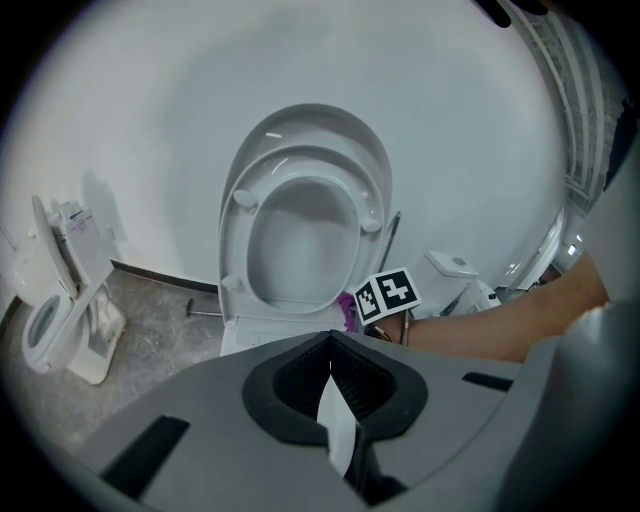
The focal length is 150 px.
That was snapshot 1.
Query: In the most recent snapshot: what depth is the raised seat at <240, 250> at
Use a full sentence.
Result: The picture puts the raised seat at <240, 250> at a depth of 11.5 inches.
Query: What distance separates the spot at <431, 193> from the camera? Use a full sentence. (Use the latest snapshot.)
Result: From where the picture was taken, the spot at <431, 193> is about 25.4 inches away.
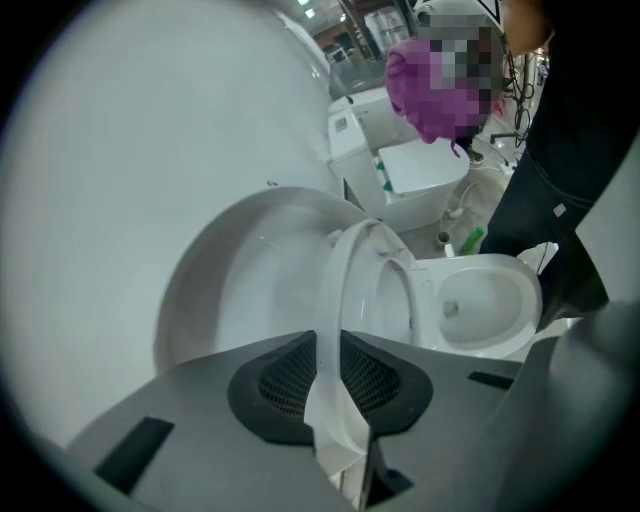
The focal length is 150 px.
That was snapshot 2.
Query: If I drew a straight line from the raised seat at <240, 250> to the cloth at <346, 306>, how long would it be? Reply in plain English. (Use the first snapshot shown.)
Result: Straight-line distance, the raised seat at <240, 250> to the cloth at <346, 306>: 11.1 inches.
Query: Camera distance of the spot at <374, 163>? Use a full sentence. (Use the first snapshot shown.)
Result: The spot at <374, 163> sits 11.8 inches from the camera.
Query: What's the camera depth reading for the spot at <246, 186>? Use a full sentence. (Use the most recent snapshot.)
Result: Along the camera's viewing axis, the spot at <246, 186> is 18.2 inches out.
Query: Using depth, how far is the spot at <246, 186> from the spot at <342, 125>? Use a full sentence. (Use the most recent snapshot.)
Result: The 3D distance between the spot at <246, 186> and the spot at <342, 125> comes to 18.4 inches.
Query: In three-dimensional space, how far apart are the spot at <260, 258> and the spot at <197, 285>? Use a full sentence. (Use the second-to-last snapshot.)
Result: The segment joining the spot at <260, 258> and the spot at <197, 285> has a length of 33.9 inches.
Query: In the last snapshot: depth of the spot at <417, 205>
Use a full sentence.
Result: Seen from the camera, the spot at <417, 205> lies at a depth of 28.0 inches.
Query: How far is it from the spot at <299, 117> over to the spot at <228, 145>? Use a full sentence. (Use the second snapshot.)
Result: The straight-line distance between the spot at <299, 117> and the spot at <228, 145> is 28.6 inches.
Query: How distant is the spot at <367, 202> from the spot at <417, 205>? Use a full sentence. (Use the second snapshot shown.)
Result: The distance from the spot at <417, 205> to the spot at <367, 202> is 11.1 inches.
